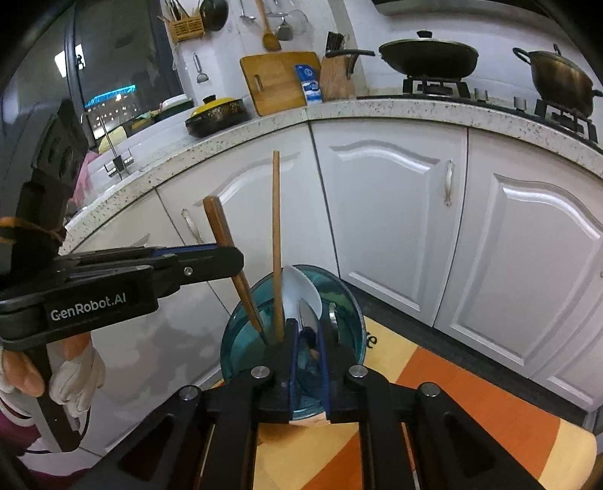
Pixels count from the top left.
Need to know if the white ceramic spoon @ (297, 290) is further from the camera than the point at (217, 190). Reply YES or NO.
NO
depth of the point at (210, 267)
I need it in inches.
4.8
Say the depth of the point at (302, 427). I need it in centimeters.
20.1
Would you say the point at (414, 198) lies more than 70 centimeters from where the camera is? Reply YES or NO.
NO
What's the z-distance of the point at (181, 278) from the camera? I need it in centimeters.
10.6
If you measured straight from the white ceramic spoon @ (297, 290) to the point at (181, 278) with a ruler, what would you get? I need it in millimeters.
89
